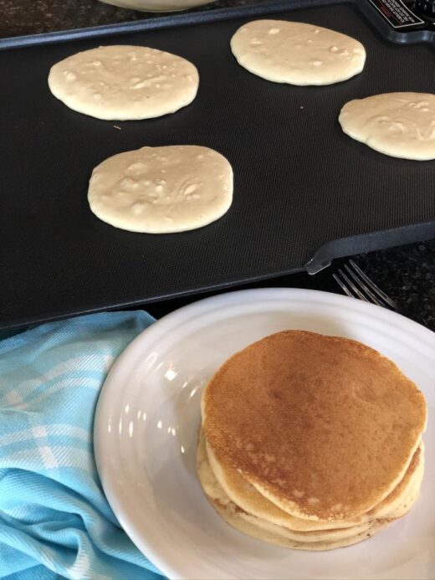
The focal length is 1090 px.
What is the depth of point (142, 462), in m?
0.665
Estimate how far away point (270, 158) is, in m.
0.873
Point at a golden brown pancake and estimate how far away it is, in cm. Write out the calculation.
Position in the image: (314, 423)
Opposite edges: (204, 394), (415, 449)
Size in the image = √((415 − 204)² + (449 − 394)²) = 218 px
Actual size ≈ 12.8 cm
Distance from the camera = focal length × actual size ÷ size in the image = 1090 × 12.8 ÷ 218 = 64.0 cm
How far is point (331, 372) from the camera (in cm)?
66.5
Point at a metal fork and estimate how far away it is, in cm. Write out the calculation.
Position in the image: (361, 286)
Opposite edges: (338, 269), (396, 310)
Size in the image = √((396 − 338)² + (310 − 269)²) = 71 px
Actual size ≈ 5.1 cm
Distance from the camera = focal length × actual size ÷ size in the image = 1090 × 5.1 ÷ 71 = 78.3 cm
